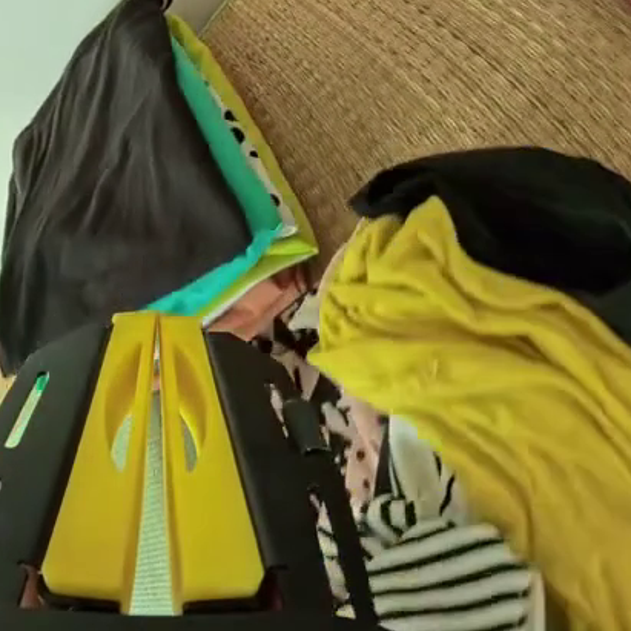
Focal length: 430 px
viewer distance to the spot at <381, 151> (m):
0.261
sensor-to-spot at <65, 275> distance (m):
0.237
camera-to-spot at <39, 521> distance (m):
0.053
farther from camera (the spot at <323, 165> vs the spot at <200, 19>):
spot at <200, 19>
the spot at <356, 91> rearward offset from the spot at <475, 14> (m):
0.047
